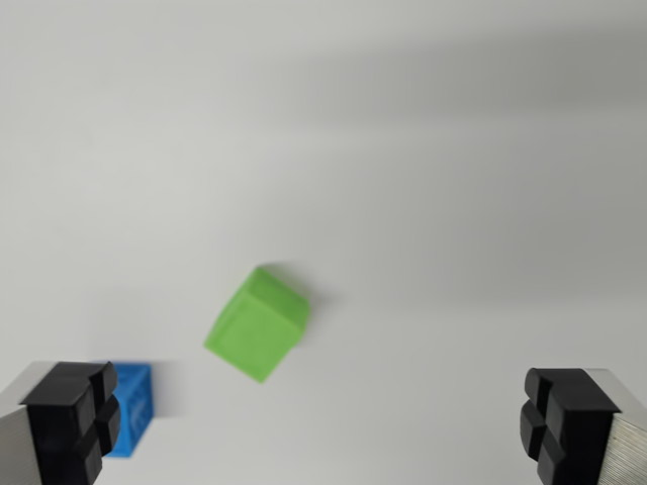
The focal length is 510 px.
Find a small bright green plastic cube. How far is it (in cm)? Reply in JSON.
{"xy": [259, 325], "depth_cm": 37.1}
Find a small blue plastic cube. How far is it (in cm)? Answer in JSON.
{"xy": [133, 391], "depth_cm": 40.8}
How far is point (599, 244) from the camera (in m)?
0.406
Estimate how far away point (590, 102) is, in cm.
37.8
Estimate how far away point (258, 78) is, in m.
0.376
